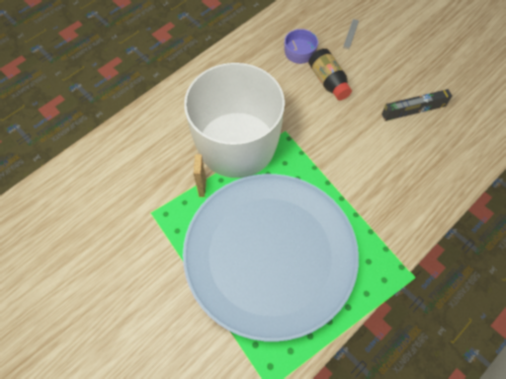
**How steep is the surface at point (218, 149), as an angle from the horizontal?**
Approximately 89 deg.

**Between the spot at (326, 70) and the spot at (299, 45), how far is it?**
Approximately 104 millimeters.

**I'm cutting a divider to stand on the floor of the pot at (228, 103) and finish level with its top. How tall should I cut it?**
Approximately 115 millimeters.

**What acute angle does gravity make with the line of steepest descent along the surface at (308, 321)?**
Approximately 65 deg.

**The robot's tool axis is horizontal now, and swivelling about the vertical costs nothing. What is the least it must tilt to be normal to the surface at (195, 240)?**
Approximately 64 deg.

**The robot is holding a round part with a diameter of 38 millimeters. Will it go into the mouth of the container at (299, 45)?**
Yes.

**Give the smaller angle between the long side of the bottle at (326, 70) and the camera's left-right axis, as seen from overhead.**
Approximately 65 deg.

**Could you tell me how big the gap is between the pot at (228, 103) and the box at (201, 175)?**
Approximately 10 millimeters.

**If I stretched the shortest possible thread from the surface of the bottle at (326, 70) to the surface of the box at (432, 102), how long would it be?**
Approximately 61 millimeters.

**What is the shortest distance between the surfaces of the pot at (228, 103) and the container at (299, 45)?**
Approximately 134 millimeters.

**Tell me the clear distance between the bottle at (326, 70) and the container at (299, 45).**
Approximately 13 millimeters.

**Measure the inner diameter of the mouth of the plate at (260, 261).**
Approximately 248 millimeters.

